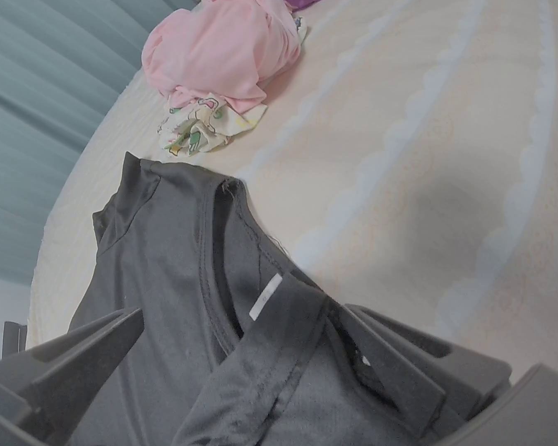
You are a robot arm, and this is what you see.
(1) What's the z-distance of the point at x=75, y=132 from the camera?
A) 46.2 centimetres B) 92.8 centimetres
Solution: B)
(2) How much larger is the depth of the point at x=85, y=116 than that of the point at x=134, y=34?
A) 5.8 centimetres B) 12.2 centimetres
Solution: B)
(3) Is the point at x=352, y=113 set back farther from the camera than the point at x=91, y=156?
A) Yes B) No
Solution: B)
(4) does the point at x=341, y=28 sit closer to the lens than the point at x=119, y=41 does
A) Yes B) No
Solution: A)
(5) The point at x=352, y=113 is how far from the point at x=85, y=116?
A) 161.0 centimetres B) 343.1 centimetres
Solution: A)
